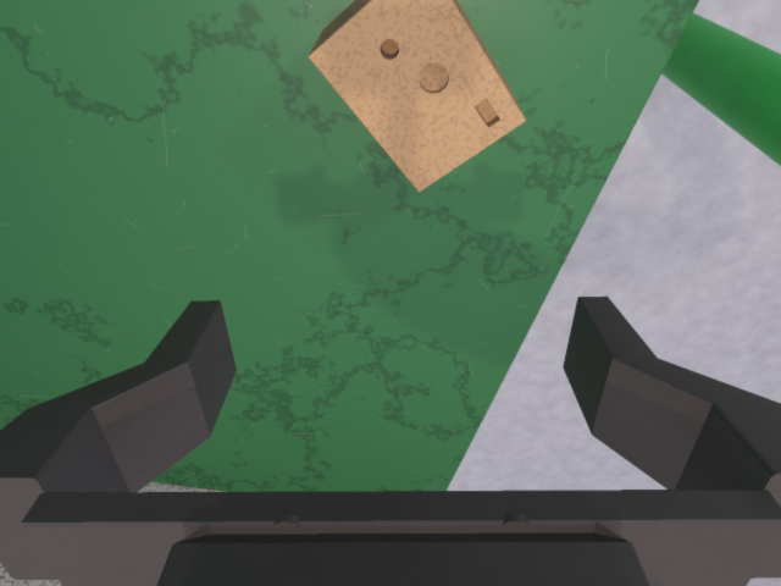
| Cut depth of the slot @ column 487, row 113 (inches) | 0.3 inches |
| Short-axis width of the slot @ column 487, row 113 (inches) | 0.3 inches |
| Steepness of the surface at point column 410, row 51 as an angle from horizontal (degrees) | 0 deg |
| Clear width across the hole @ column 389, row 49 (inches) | 0.4 inches |
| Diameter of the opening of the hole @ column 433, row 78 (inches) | 0.6 inches |
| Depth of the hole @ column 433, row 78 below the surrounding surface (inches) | 0.2 inches |
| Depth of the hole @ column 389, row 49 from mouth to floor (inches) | 0.4 inches |
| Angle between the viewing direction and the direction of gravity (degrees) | 39 deg |
